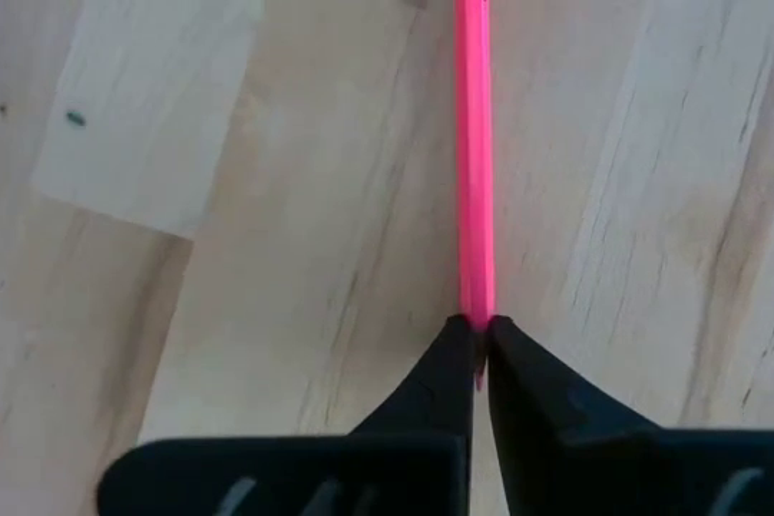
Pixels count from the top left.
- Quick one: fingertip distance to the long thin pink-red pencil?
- Right now, the long thin pink-red pencil is 0.045 m from the gripper tips.
